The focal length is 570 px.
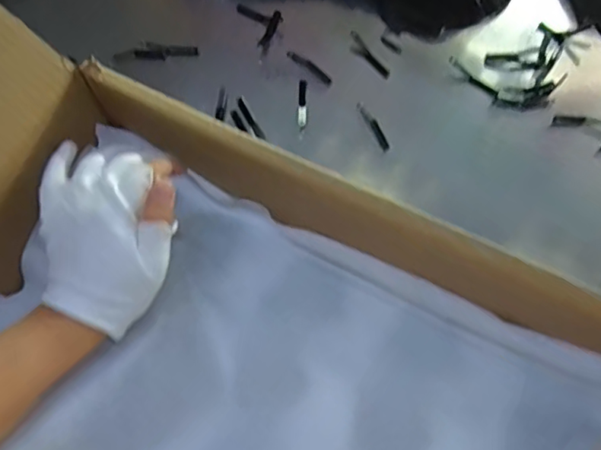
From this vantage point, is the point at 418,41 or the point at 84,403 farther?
the point at 418,41

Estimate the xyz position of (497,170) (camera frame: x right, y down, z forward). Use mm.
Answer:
(171, -47, 490)

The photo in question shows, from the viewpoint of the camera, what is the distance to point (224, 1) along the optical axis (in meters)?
0.541

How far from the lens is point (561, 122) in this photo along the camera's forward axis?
486 millimetres

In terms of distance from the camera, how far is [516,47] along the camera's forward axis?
521mm

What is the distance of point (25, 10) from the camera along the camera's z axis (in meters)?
0.571

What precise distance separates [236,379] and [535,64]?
0.378 metres

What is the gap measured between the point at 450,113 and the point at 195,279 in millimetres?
262

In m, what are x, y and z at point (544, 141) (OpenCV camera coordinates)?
(0.210, -0.072, 0.487)

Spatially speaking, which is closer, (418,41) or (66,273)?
(66,273)

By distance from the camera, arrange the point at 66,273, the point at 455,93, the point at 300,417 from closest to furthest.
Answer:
the point at 66,273 → the point at 300,417 → the point at 455,93

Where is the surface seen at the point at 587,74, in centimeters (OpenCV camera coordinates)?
(25.6, -13.4, 50.4)

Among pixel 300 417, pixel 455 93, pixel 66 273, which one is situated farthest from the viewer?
pixel 455 93

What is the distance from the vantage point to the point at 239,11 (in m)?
0.536

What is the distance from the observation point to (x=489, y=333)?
42.9 cm

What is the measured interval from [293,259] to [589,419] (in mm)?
246

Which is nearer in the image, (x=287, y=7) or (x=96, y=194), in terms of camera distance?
(x=96, y=194)

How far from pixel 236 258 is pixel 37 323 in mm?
158

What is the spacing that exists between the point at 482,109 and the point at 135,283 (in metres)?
0.327

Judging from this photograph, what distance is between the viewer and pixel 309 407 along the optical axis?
420 mm

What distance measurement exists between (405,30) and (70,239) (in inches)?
13.77

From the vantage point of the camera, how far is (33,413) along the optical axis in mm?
364

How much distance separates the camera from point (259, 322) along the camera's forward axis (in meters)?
0.437
